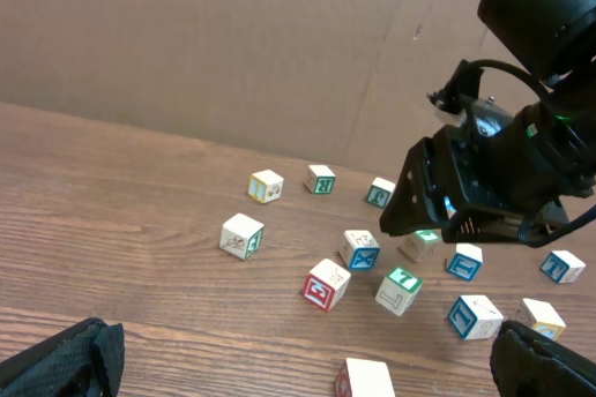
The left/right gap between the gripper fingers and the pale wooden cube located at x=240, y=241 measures 5.1 cm left.
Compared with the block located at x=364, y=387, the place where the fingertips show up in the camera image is higher.
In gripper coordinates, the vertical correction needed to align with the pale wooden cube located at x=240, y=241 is 11.5 cm down.
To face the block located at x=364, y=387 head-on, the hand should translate 4.7 cm right and 14.2 cm down.
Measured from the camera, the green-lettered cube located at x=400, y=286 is 34.8 cm away.
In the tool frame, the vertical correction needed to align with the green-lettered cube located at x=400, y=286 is 14.6 cm down.
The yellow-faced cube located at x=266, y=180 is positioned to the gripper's left.
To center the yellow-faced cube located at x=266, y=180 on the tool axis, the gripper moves 3.5 cm left and 9.9 cm down.
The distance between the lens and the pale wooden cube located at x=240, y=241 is 36.2 cm.
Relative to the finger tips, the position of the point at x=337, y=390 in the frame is lower.
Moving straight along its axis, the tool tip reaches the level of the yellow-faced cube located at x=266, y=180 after 35.8 cm.
